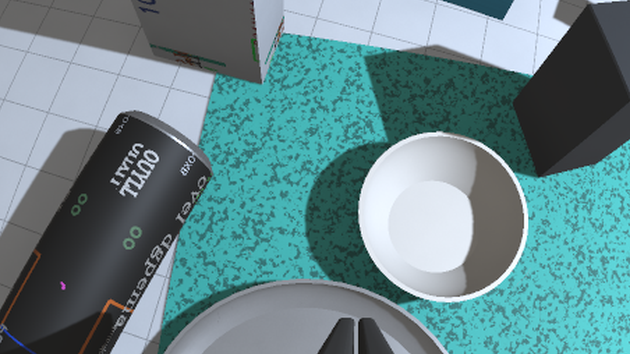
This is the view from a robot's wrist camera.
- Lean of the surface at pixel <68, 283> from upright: 78 deg
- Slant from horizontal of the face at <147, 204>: 36 deg
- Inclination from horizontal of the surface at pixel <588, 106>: 90 deg
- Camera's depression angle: 72 deg
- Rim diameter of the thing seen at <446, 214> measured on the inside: 3 inches
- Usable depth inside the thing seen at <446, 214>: 1 inch
